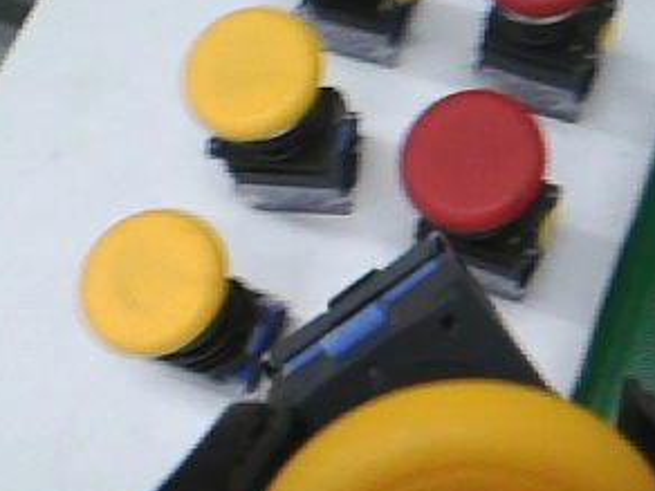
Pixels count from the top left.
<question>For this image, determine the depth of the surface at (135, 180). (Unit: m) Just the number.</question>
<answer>0.377</answer>
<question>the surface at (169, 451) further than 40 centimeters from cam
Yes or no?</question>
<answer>no</answer>
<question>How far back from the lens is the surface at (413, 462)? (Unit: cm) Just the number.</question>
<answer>9.5</answer>
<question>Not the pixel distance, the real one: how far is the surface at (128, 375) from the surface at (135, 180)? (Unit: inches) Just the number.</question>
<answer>2.6</answer>
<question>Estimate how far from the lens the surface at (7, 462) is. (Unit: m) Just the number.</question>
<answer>0.355</answer>
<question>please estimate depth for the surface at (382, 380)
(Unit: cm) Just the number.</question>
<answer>13.0</answer>
